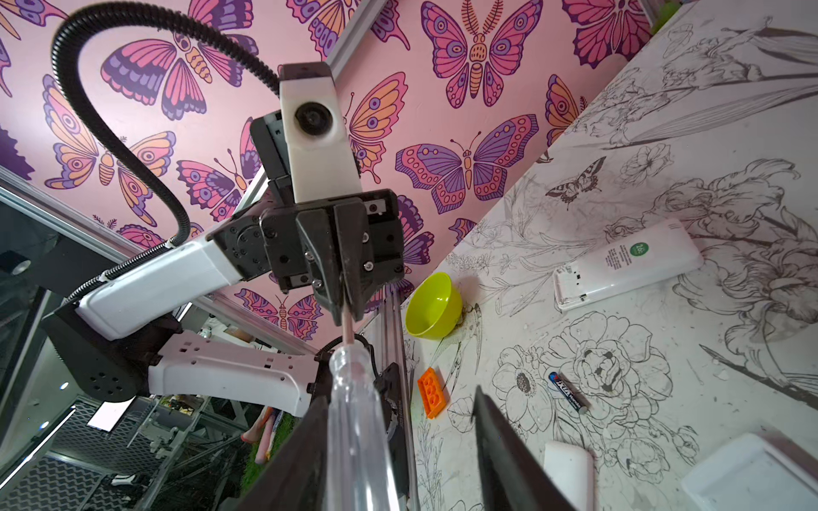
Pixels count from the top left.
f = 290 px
Prompt: How far should the end effector advance along its axis to be level with the black battery @ (568, 391)?
Response: Around 12.6 centimetres to go.

Prompt: How much do the fingers need to go left or right to get in line with the round green sticker @ (638, 249)?
Response: I'd say 24.0 centimetres right.

Prompt: left or right of the jaws: the black battery @ (568, 391)
Response: Hmm, right.

Prompt: how much further does the gripper need to advance to be level with the round green sticker @ (638, 249)
Response: About 19.3 centimetres.

